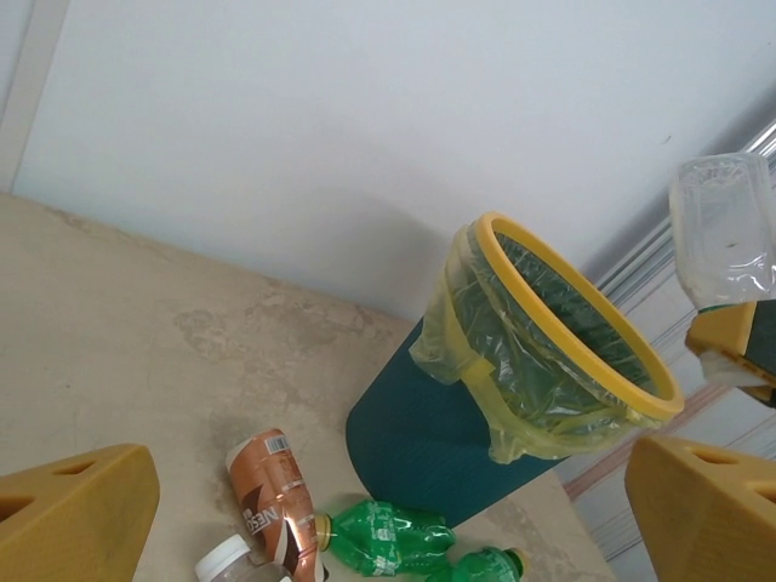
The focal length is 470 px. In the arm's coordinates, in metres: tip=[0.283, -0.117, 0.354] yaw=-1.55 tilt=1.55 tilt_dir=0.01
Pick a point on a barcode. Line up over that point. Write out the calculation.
Barcode: at (275, 443)
Where the gripper would land: below the picture
Gap right in the picture ≈ 0.063 m
Gap up in the picture ≈ 0.249 m
Picture right, in the arm's axes = (cos(yaw), sin(yaw)) = (cos(-1.55), sin(-1.55)) = (0.021, -1.000)
Picture up, in the arm's axes = (-sin(yaw), cos(yaw)) = (1.000, 0.021)
Move = gap right × picture right + gap up × picture up = 0.063 × (0.021, -1.000) + 0.249 × (1.000, 0.021) = (0.250, -0.058) m
Goal = tip + move = (0.283, -0.117) + (0.250, -0.058) = (0.533, -0.175) m
Length of the move = √(0.250² + (-0.058)²) = 0.257 m
Already lined up (within 0.02 m)? 0.257 ≥ 0.02, so no
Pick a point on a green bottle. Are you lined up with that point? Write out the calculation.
Green bottle: at (378, 538)
Where the gripper would land: below the picture
Gap right in the picture ≈ 0.199 m
Gap up in the picture ≈ 0.225 m
Picture right, in the arm's axes = (cos(yaw), sin(yaw)) = (cos(-1.55), sin(-1.55)) = (0.021, -1.000)
Picture up, in the arm's axes = (-sin(yaw), cos(yaw)) = (1.000, 0.021)
Move = gap right × picture right + gap up × picture up = 0.199 × (0.021, -1.000) + 0.225 × (1.000, 0.021) = (0.229, -0.194) m
Goal = tip + move = (0.283, -0.117) + (0.229, -0.194) = (0.512, -0.311) m
Length of the move = √(0.229² + (-0.194)²) = 0.300 m
Lined up (within 0.02 m)? 0.300 ≥ 0.02, so no
